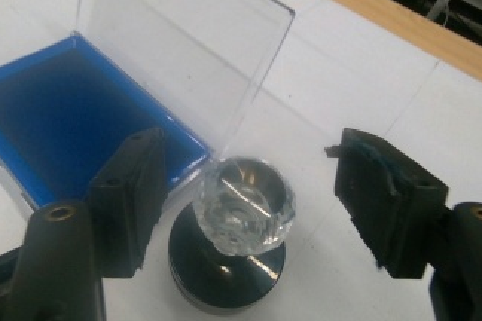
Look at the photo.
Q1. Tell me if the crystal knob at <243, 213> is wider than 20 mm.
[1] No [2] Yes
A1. 2

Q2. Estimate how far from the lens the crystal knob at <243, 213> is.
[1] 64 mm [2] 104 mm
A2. 2

